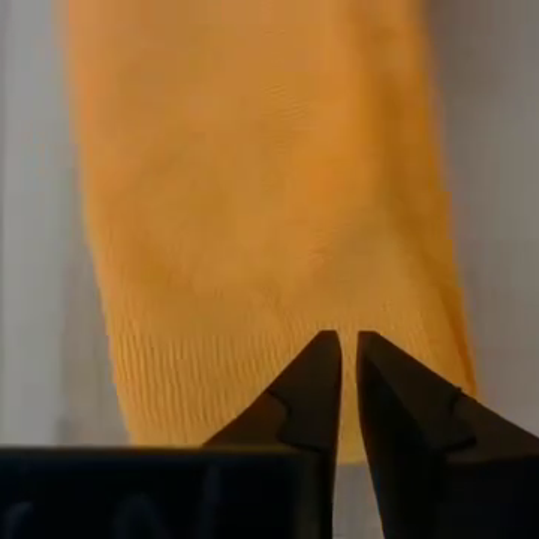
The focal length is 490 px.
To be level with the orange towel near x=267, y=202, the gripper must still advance 34 mm.
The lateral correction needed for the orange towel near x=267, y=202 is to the left.
